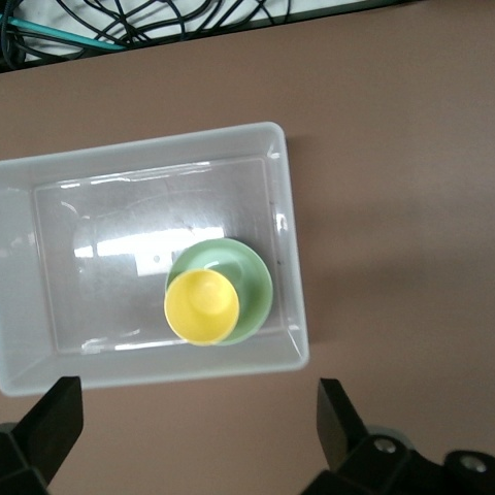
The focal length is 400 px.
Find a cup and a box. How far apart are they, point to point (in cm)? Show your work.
Cup: at (200, 305), depth ≈ 41.3 cm
Box: at (5, 289), depth ≈ 43.7 cm
Offset across the image ≈ 21.7 cm
Depth offset = 43.7 - 41.3 = 2.4 cm
Total distance = √(offset across the image² + depth offset²) = √(21.7² + 2.4²) = 21.8 cm
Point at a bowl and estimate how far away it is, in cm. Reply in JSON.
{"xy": [251, 278], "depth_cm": 44.6}
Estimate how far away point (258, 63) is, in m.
0.475
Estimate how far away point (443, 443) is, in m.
0.485
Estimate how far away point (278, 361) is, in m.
0.404
